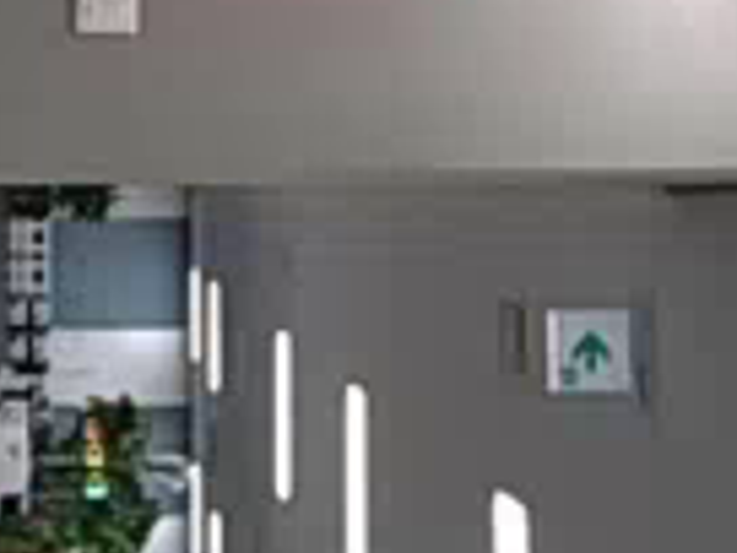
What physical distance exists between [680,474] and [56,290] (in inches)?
177.80

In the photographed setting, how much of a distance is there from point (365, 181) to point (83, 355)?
5063mm

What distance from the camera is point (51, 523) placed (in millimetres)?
7016

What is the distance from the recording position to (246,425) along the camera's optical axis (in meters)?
6.894

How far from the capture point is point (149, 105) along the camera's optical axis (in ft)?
7.332

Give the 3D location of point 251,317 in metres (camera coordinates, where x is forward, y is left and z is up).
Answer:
(6.884, 0.690, -0.232)

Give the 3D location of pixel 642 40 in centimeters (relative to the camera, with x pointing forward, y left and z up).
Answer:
(246.1, -51.6, 47.0)

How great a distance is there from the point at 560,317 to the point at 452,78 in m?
1.240

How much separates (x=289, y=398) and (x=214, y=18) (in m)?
4.584

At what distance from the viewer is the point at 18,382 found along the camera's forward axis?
688.7 cm

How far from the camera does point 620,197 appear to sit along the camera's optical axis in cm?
351.8

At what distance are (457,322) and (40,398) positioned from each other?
3224mm

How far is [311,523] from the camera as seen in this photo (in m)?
6.455

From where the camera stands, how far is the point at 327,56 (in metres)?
2.313

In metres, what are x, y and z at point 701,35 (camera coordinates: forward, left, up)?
(2.489, -0.630, 0.482)

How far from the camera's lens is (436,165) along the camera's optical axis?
2377mm

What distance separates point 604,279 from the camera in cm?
363.7

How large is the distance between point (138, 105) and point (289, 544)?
4.730 meters
